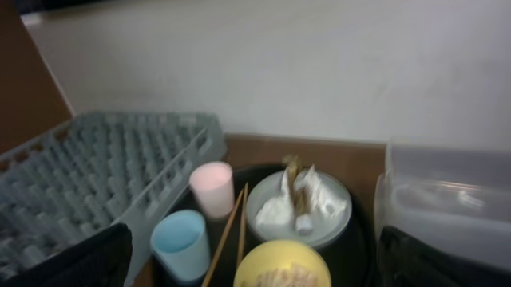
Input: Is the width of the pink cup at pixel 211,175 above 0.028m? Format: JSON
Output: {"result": true}
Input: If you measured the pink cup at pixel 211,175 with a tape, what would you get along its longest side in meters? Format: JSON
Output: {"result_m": 0.103}
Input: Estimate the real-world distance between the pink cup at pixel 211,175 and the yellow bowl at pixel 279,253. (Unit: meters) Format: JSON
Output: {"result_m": 0.195}
